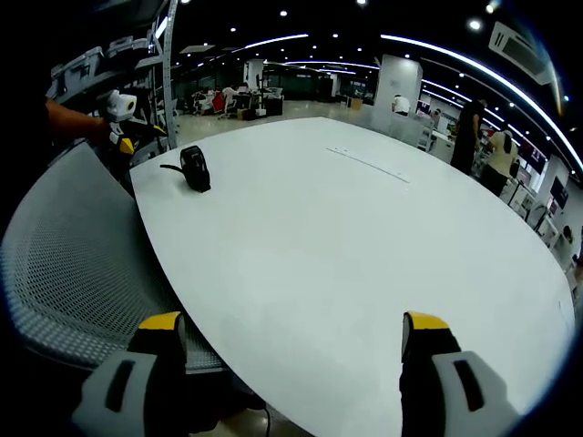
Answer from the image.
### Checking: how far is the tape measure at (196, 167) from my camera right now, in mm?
Around 354 mm.

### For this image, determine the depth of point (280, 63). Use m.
Around 4.547 m.

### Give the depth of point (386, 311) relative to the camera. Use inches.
Around 8.0 in.

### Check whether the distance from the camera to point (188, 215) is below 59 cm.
Yep.

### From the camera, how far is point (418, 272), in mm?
Around 249 mm.

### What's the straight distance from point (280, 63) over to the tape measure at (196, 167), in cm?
Around 662.5 cm.

